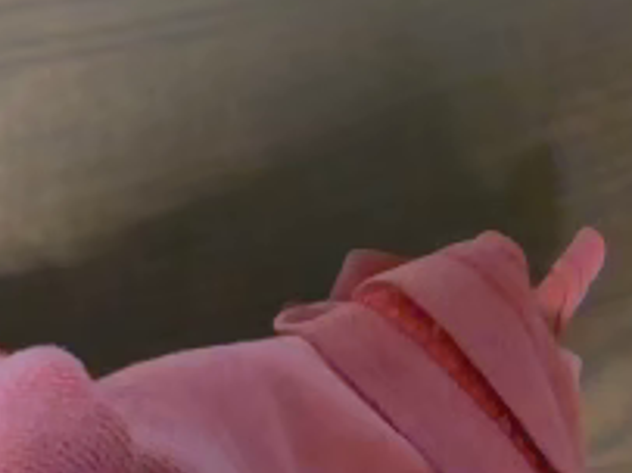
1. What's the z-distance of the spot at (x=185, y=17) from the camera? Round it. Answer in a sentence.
The spot at (x=185, y=17) has a depth from the camera of 43 centimeters.
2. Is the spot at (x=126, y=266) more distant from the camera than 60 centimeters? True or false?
False
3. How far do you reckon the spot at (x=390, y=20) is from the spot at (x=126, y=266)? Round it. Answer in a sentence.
The estimated distance from the spot at (x=126, y=266) to the spot at (x=390, y=20) is 14 centimeters.
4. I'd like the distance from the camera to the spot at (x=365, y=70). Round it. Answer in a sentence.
Measured from the camera, the spot at (x=365, y=70) is 42 centimeters away.
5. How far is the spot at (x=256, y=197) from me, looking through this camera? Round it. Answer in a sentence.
The estimated depth of the spot at (x=256, y=197) from the camera is 40 centimeters.
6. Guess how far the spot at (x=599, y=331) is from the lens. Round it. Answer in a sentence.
Looking through the camera, the spot at (x=599, y=331) is about 38 centimeters away.
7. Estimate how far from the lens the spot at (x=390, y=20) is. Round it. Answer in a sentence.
The distance between the lens and the spot at (x=390, y=20) is 42 centimeters.
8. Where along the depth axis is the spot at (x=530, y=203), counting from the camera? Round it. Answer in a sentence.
The camera sees the spot at (x=530, y=203) at a depth of 40 centimeters.
